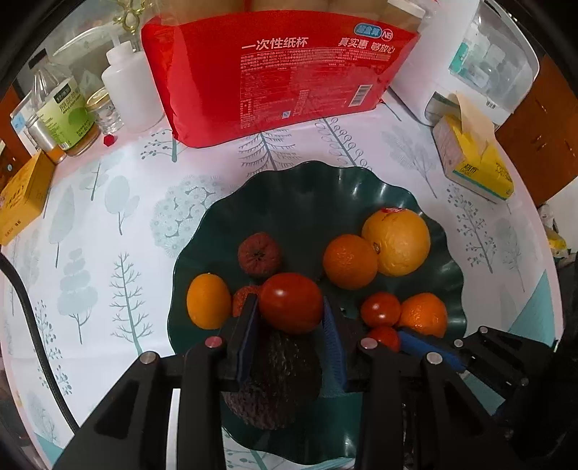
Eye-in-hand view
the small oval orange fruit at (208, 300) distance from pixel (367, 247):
10.9 cm.
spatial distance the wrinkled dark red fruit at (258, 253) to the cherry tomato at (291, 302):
4.9 cm.
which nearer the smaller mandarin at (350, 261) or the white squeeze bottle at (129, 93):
The smaller mandarin.
